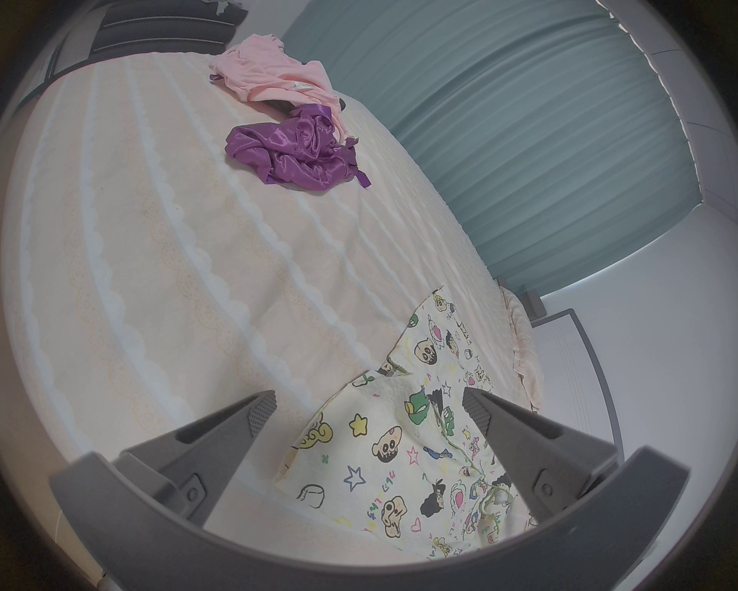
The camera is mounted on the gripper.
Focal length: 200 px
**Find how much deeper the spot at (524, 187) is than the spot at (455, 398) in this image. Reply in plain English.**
It's 29.4 inches deeper.

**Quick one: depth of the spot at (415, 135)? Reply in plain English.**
About 45.3 inches.

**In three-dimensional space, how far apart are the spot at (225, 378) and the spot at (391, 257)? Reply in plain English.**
Looks like 11.7 inches.

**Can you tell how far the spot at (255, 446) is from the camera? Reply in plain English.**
Its depth is about 4.2 inches.

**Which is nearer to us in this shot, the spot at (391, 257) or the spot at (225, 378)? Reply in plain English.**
The spot at (225, 378) is nearer the lens.

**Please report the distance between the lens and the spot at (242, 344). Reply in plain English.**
Maybe 5.4 inches.

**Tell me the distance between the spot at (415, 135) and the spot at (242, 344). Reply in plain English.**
63.0 inches

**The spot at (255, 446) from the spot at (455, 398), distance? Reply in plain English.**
Approximately 12.5 inches.

